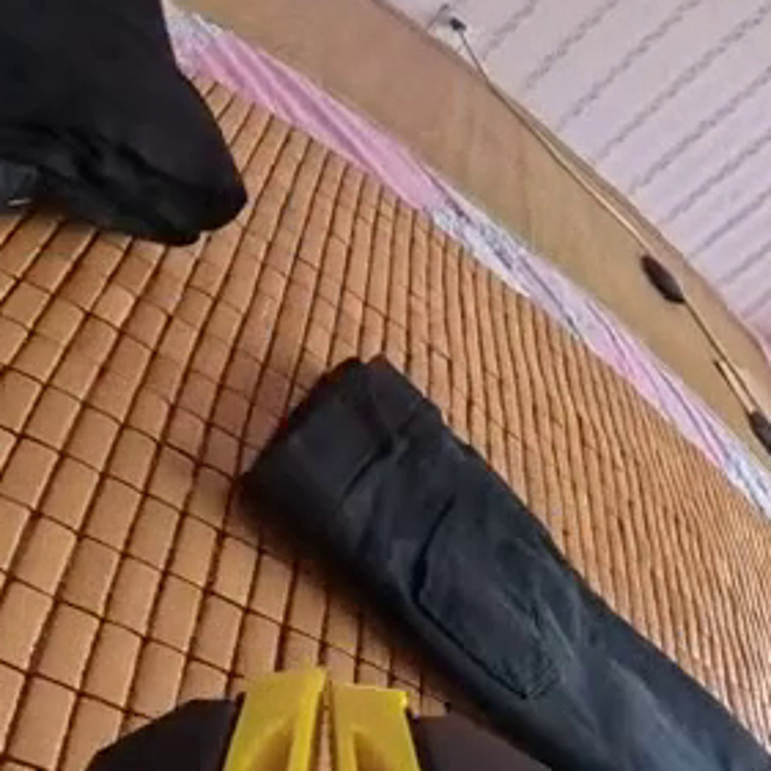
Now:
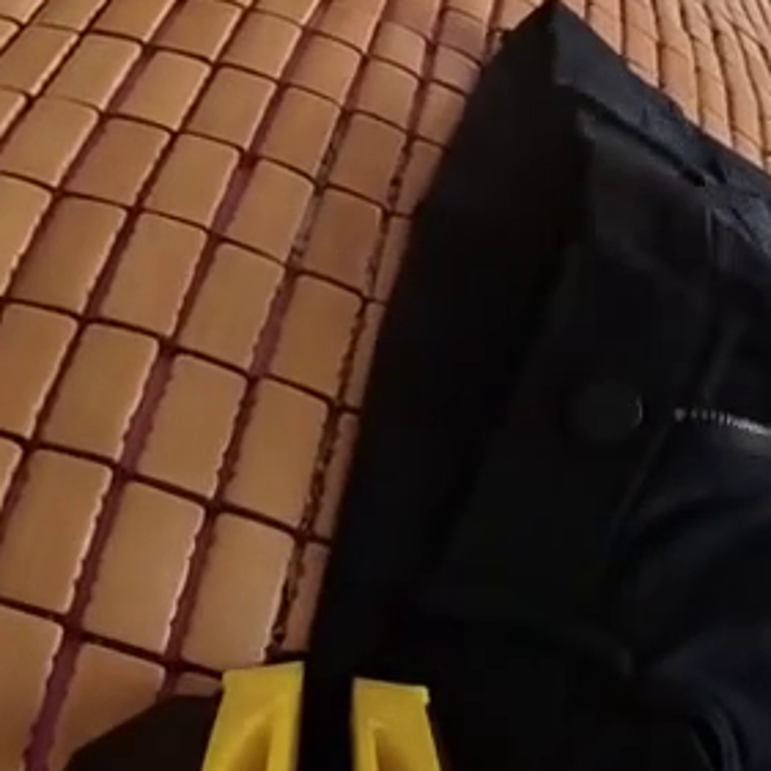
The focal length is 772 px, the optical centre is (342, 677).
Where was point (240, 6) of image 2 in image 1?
[41, 378]
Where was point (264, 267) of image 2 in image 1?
[39, 601]
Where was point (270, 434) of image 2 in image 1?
[37, 716]
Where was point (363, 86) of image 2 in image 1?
[118, 453]
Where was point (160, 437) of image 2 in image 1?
out of view
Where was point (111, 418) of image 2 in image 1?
out of view
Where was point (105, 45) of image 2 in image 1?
out of view
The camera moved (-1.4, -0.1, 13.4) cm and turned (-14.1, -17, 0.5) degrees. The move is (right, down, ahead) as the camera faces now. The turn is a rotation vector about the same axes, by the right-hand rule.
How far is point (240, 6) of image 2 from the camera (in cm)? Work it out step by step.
Match in image 1: (41, 378)
Lens distortion: too large to triangulate
Depth ~ 21.8 cm
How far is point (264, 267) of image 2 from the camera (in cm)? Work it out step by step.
Match in image 1: (39, 601)
Lens distortion: too large to triangulate
Depth ~ 19.7 cm
